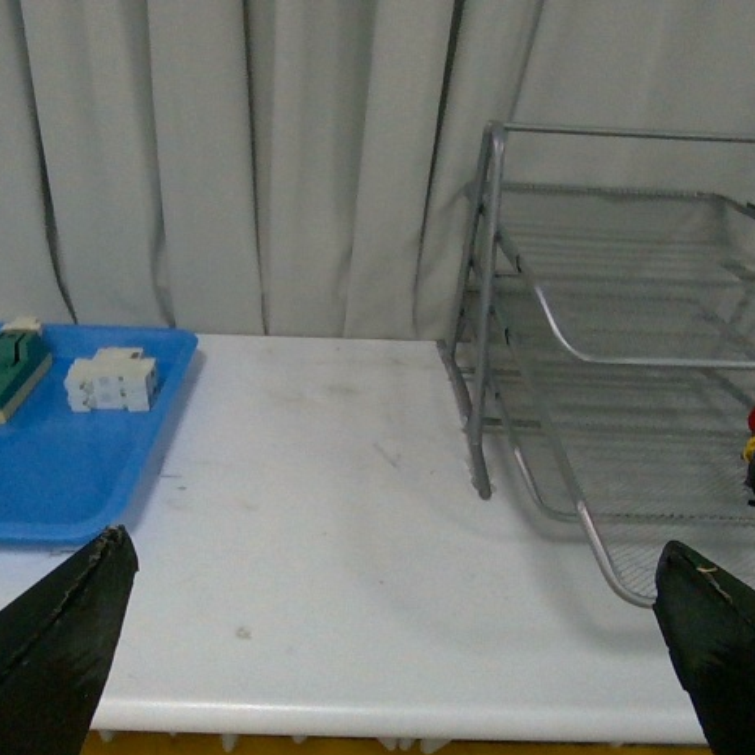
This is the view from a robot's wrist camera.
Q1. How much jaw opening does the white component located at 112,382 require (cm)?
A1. 9 cm.

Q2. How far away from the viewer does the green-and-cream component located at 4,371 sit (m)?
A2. 0.64 m.

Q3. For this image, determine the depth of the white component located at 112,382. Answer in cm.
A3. 62 cm.

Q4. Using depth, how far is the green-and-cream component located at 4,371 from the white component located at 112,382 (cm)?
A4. 12 cm.

